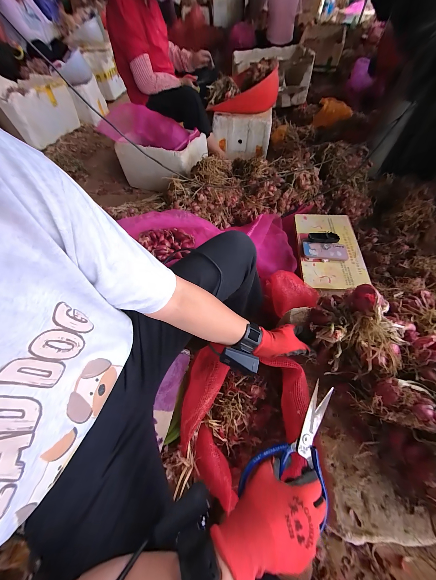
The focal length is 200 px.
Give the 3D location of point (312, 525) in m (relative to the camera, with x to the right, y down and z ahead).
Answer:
(0.108, 0.268, 0.232)

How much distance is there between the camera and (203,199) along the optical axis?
3.135 ft

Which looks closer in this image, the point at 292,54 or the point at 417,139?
the point at 417,139

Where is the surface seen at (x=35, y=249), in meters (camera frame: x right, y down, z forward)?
(-0.151, -0.033, 0.169)

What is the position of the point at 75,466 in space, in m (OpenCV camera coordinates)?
(-0.187, 0.232, 0.268)

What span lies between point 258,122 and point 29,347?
5.141ft

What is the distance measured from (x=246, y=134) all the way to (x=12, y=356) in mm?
1581

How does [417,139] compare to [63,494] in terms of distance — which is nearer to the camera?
[63,494]

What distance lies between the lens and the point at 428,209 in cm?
96.3

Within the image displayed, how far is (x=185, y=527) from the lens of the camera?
0.793 ft

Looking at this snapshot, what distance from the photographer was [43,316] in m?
0.183

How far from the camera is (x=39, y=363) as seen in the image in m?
0.190

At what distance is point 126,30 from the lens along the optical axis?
2.959 ft

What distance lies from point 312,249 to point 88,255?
2.582ft

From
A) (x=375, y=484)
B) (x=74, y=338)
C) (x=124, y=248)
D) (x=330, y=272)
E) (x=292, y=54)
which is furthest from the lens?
(x=292, y=54)

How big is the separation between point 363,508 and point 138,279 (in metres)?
0.550

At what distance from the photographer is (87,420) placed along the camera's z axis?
230 millimetres

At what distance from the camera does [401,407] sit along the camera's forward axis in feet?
1.070

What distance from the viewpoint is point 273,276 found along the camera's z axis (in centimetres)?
70.3

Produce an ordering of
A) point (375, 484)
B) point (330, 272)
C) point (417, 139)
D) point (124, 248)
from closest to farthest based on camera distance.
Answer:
point (124, 248) → point (375, 484) → point (330, 272) → point (417, 139)

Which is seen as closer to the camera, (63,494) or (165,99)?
(63,494)

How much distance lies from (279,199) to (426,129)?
830mm

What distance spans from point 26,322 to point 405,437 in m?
0.539
